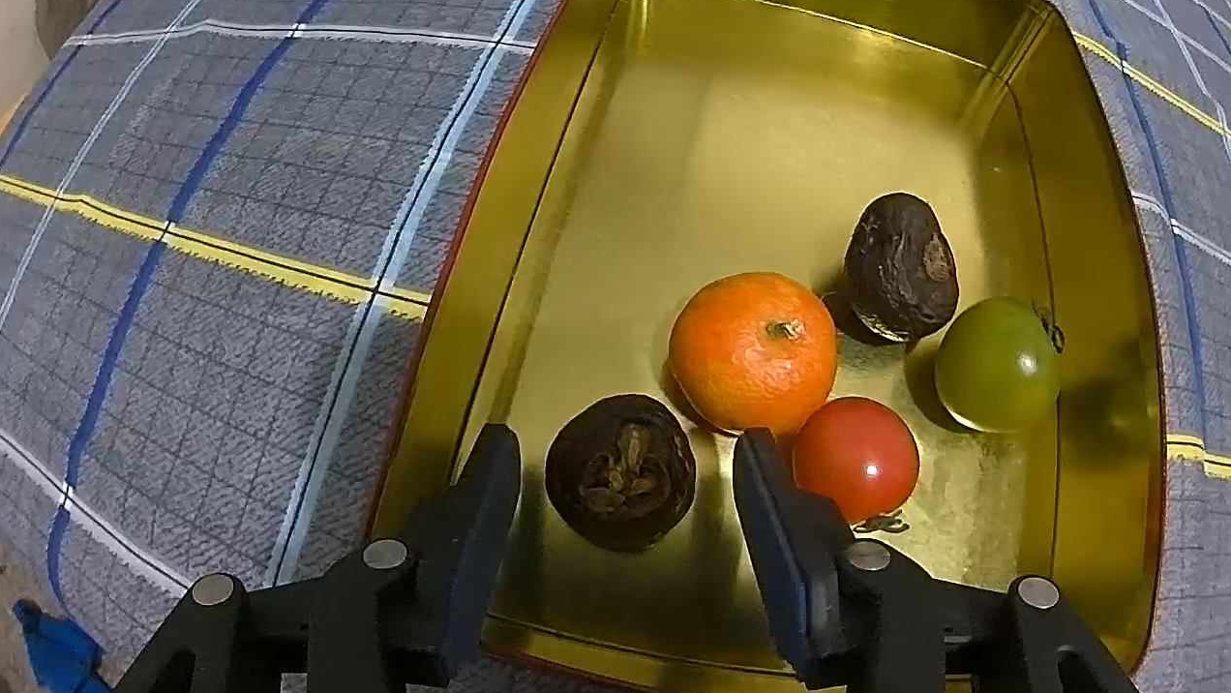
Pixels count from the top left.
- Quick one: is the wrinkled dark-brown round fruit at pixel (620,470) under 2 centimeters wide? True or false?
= False.
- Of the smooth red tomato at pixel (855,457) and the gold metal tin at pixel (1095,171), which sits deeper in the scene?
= gold metal tin
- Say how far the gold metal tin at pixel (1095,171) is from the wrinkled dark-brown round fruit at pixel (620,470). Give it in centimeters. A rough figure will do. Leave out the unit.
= 17
